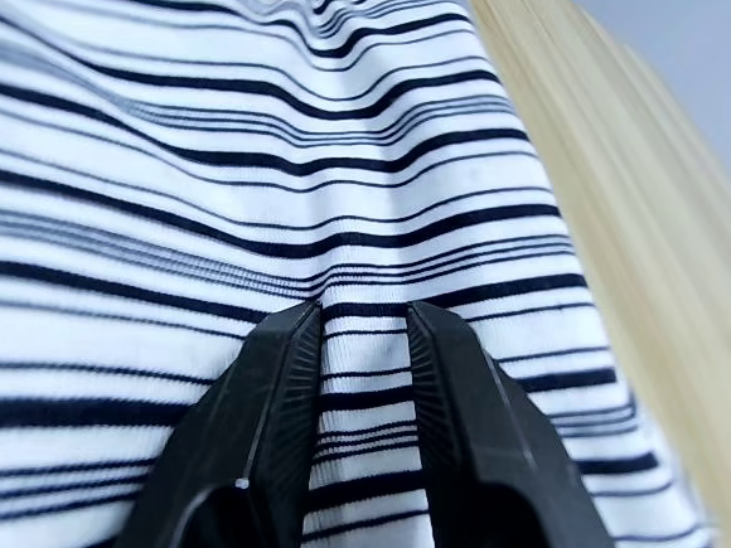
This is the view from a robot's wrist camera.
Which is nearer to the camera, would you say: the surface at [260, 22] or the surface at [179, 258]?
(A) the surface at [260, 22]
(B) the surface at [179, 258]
(B) the surface at [179, 258]
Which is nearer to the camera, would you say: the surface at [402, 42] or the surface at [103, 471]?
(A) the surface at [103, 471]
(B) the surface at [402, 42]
(A) the surface at [103, 471]
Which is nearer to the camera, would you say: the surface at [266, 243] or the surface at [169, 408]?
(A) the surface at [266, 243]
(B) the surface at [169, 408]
(B) the surface at [169, 408]
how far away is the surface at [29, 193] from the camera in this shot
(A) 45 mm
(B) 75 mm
(B) 75 mm
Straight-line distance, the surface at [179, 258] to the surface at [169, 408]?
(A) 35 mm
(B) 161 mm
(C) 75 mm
(A) 35 mm
